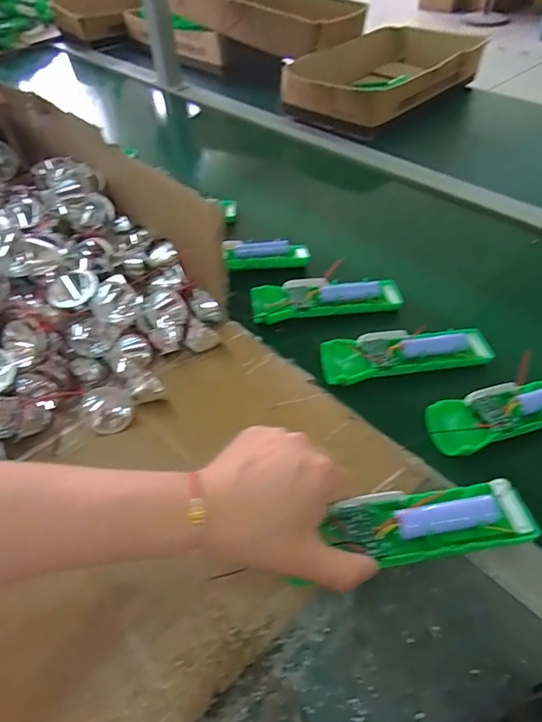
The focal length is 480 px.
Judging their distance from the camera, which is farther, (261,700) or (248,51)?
(248,51)

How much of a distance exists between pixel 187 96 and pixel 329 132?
328 mm

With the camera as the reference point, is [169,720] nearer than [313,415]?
Yes

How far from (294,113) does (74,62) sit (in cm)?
63.2

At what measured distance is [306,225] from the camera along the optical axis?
929 mm

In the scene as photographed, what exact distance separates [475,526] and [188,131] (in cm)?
103.0

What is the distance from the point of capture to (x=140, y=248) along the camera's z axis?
20.87 inches

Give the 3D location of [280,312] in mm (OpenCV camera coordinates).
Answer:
(9, -50, 506)

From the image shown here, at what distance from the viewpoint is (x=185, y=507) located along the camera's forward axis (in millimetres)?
252

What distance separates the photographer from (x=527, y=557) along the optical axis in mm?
343

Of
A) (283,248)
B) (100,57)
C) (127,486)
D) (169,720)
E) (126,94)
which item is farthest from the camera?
(126,94)

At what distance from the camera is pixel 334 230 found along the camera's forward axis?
88.5cm

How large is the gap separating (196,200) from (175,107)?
702 mm

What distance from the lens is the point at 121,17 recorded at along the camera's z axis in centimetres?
106.1

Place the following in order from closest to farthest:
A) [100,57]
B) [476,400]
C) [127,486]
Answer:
1. [127,486]
2. [476,400]
3. [100,57]

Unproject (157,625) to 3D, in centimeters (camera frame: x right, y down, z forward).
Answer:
(-7.7, 17.9, 32.9)

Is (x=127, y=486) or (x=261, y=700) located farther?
(x=261, y=700)

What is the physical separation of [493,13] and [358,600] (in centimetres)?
251.1

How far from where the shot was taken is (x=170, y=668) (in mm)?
310

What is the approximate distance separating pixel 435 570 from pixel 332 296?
0.281 metres

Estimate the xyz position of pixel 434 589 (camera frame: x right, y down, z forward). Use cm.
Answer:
(11.2, 15.7, 33.3)

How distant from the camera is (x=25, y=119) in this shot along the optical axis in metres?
0.566

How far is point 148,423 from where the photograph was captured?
1.444 feet
